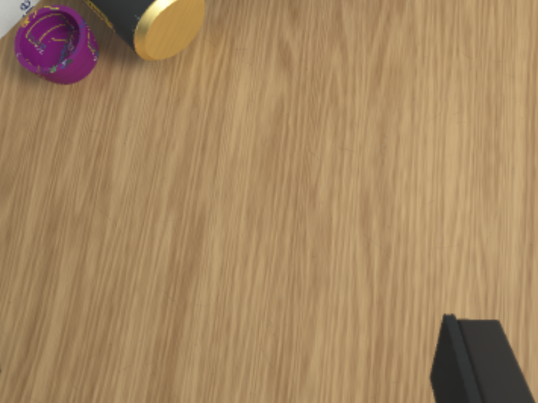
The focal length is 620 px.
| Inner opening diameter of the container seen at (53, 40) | 3.9 cm |
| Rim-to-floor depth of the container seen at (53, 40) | 2.2 cm |
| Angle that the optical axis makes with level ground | 74 degrees |
